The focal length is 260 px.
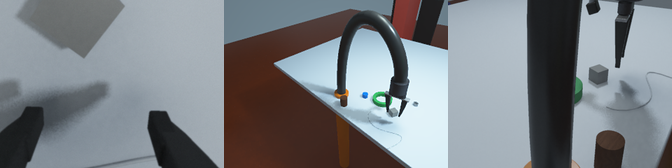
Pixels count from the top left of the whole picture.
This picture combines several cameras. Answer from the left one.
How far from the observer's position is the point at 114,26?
6.22 inches

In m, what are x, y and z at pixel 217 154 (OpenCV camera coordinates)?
(0.078, 0.053, 0.201)

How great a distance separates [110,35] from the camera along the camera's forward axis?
0.160 metres

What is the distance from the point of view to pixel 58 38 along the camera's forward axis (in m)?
0.126

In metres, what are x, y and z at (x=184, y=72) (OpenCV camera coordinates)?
(0.047, -0.008, 0.173)

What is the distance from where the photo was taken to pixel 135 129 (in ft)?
0.618

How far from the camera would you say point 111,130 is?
0.616 ft

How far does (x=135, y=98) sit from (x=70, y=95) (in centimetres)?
4.3

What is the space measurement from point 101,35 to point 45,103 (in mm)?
74

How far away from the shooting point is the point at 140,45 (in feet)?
0.537

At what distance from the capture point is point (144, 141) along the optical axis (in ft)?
0.633

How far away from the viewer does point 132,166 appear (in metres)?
0.201
